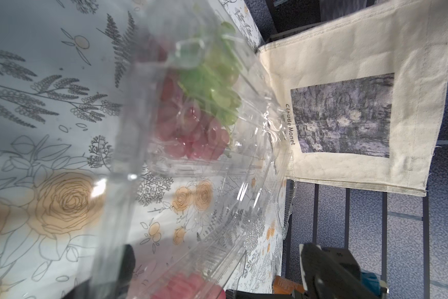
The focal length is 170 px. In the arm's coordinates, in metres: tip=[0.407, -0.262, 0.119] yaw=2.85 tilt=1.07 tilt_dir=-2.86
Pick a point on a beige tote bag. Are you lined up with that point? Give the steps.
Beige tote bag: at (366, 53)
Where the gripper would land if lowered straight down: (122, 218)
Gap right in the picture: about 0.285 m
Gap up in the picture: about 0.206 m
Picture right, in the arm's axes = (cos(yaw), sin(yaw)) = (cos(2.85), sin(2.85)) = (-0.958, 0.287)
Picture up, in the arm's axes = (-sin(yaw), cos(yaw)) = (-0.287, -0.958)
Move = gap right * picture right + gap up * picture up = 0.285 * (-0.958, 0.287) + 0.206 * (-0.287, -0.958) = (-0.332, -0.116) m
Goal = tip + move = (0.407, -0.262) + (-0.332, -0.116) = (0.075, -0.378) m
Length of the move = sqrt((-0.332)^2 + (-0.116)^2) = 0.352 m
Lined up (within 0.02 m)? 0.352 >= 0.02, so no
